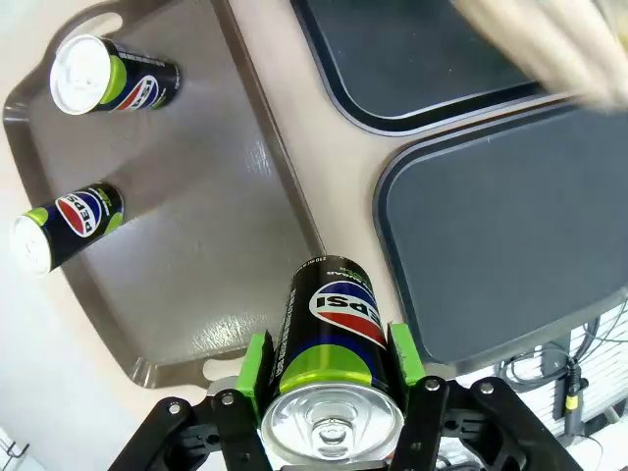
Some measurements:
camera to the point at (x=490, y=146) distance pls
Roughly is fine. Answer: Approx. 29 cm
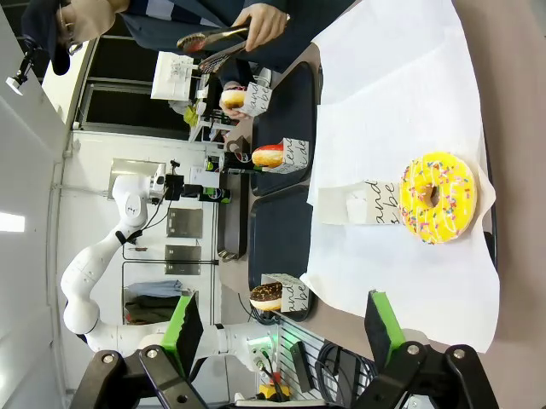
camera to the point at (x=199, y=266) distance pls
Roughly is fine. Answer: Approx. 339 cm
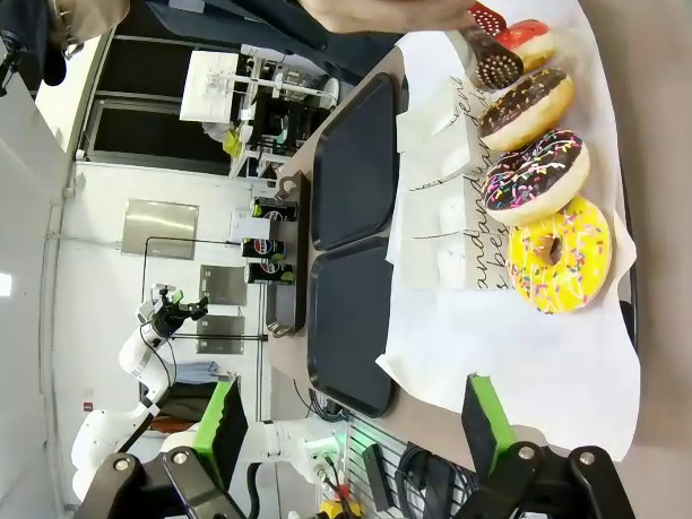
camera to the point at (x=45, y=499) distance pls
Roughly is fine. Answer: Approx. 236 cm
